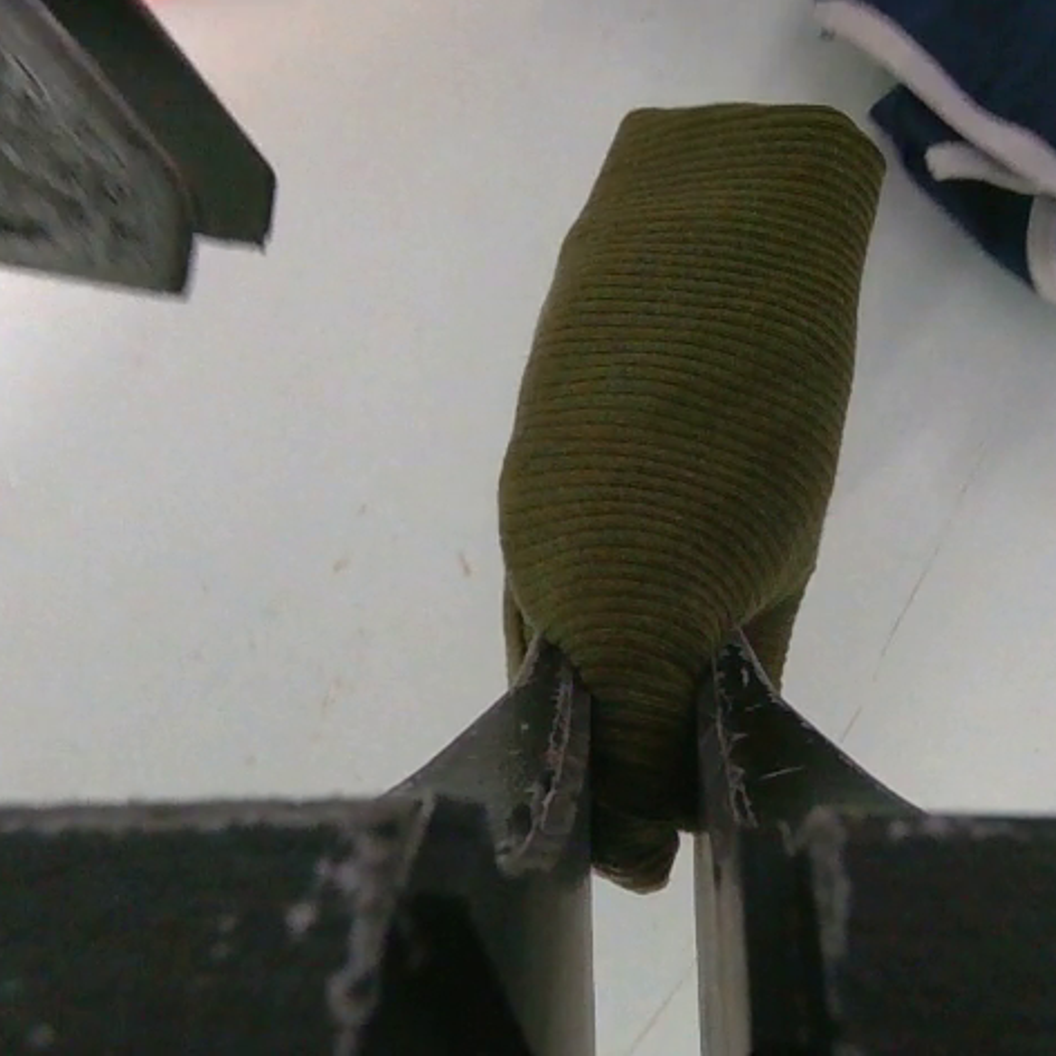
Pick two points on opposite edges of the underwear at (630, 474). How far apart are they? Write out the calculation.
Real size ~ 4.3 cm
Opposite edges: (509, 447), (823, 517)
Size in the image = sqrt((823 - 509)**2 + (517 - 447)**2) = 322 px
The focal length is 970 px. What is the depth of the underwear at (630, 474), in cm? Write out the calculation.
Depth = focal length * real size / size in the image = 970 * 4.3 / 322 = 13.0 cm
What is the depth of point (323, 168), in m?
0.310
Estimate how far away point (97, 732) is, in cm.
28.3
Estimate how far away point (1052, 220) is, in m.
0.276
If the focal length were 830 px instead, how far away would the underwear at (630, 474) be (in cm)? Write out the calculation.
Depth = focal length * real size / size in the image = 830 * 4.3 / 322 = 11.1 cm
